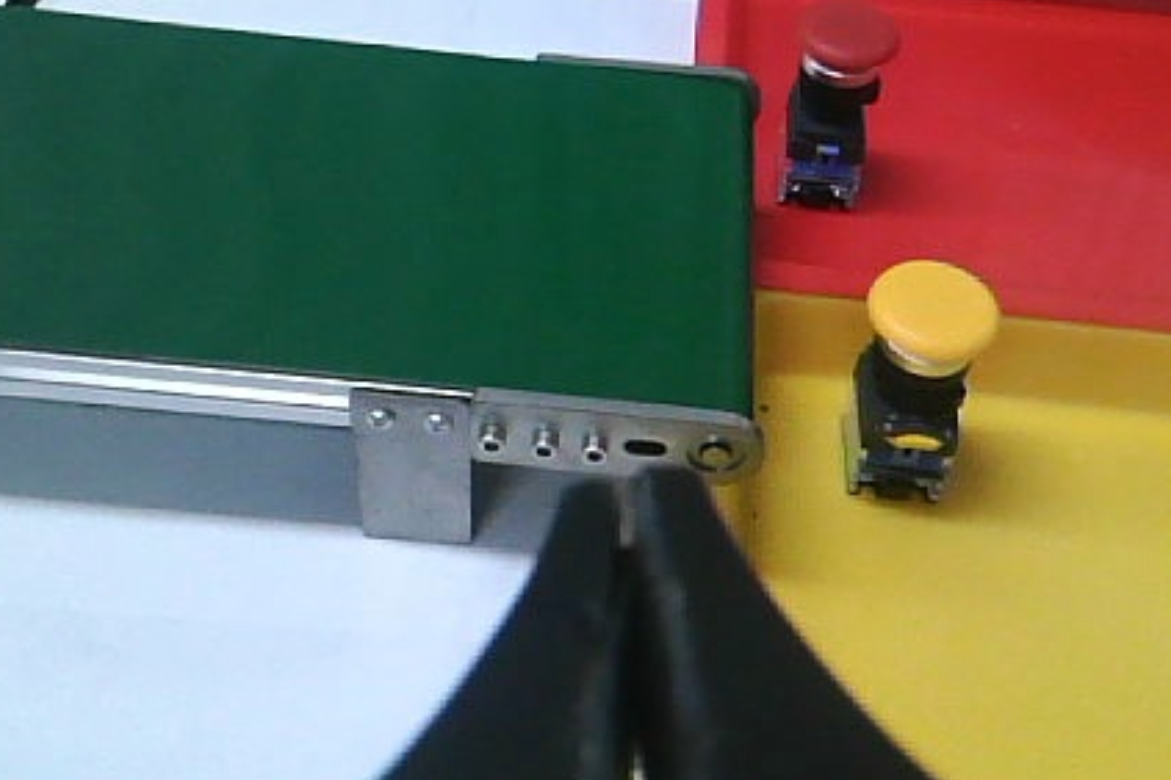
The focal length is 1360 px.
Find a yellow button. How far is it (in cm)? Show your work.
Pixel: (934, 311)
Edge pixels: (889, 270), (974, 355)
Size in the image = √((974 − 889)² + (355 − 270)²) = 120 px
Real size ≈ 3.5 cm
Distance from the camera = focal length × real size ÷ size in the image = 1360 × 3.5 ÷ 120 = 39.7 cm
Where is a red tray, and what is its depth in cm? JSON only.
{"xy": [1155, 131], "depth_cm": 57.9}
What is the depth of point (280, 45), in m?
0.474
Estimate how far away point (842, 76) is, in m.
0.489
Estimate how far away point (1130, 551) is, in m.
0.424
